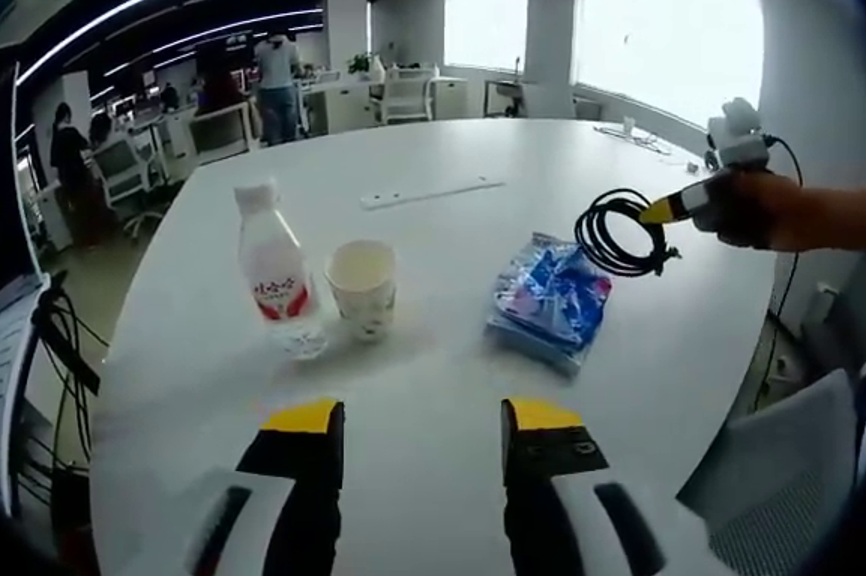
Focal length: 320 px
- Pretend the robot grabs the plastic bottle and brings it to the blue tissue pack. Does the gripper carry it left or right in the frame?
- Right
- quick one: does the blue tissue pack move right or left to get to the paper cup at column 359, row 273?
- Left
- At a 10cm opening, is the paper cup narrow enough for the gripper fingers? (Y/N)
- Y
